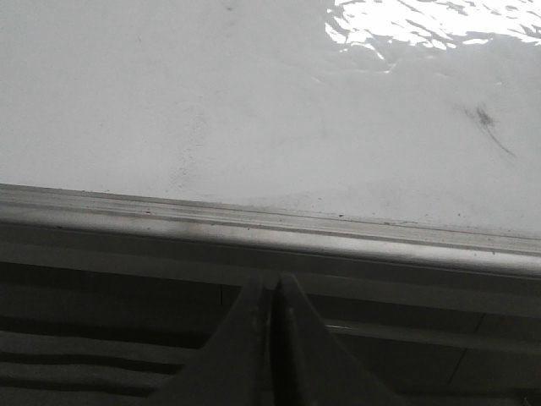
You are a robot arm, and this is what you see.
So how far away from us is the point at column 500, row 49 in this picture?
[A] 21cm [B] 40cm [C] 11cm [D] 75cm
[A]

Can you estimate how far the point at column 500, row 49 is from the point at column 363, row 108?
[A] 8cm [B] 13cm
[A]

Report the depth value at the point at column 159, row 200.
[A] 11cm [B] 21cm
[B]

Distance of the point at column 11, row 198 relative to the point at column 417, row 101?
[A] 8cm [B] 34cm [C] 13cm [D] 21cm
[D]

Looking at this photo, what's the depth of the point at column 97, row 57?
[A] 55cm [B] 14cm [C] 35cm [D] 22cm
[D]

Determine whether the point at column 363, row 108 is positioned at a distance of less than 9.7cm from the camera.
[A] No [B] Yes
[A]

